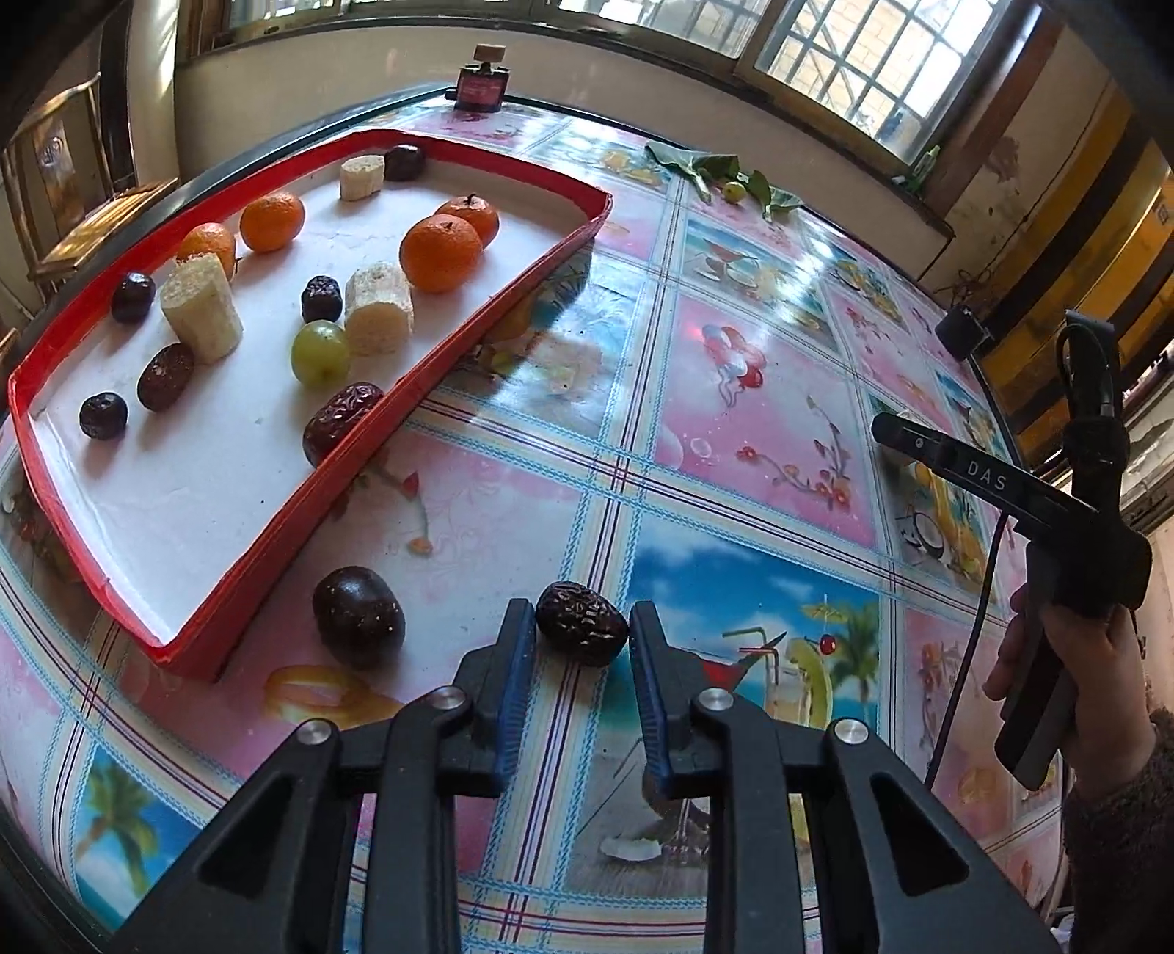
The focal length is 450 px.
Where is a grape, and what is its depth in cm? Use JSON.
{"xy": [321, 352], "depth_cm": 12.3}
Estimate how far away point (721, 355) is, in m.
0.208
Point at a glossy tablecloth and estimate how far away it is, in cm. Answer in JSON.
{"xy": [734, 410], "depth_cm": 19.0}
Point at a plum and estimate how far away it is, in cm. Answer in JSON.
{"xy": [358, 616], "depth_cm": 9.4}
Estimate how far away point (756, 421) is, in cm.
19.1
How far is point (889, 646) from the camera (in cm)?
15.4
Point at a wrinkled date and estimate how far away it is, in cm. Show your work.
Position in the image: (580, 623)
Opposite edges: (563, 652), (598, 594)
Span in pixels = √((598 − 563)² + (652 − 594)²) = 68 px
True span ≈ 1.8 cm
Distance from the camera = focal length × true span / span in pixels = 450 × 1.8 / 68 = 11.9 cm
